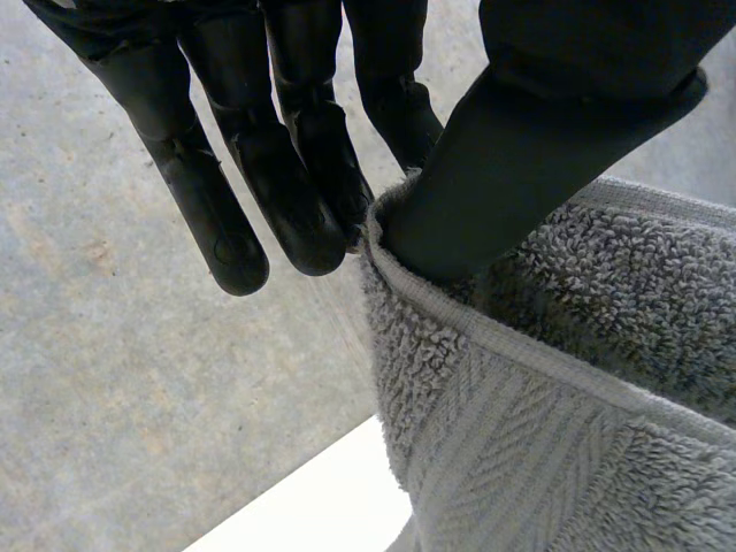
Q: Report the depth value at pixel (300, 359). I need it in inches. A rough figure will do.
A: Roughly 27 in
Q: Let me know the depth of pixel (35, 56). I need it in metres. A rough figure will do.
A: Roughly 0.58 m
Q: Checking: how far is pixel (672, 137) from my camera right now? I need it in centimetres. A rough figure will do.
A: Roughly 98 cm
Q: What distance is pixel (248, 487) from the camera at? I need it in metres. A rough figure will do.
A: Roughly 0.65 m
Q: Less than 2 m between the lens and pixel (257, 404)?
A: Yes
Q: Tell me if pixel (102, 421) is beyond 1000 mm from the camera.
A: No
